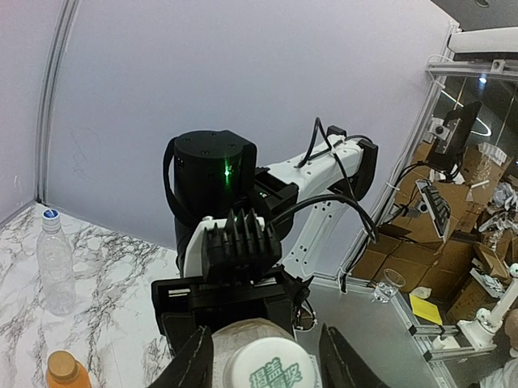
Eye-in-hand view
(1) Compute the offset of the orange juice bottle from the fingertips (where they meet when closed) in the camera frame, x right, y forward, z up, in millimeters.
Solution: (-239, 129, -155)
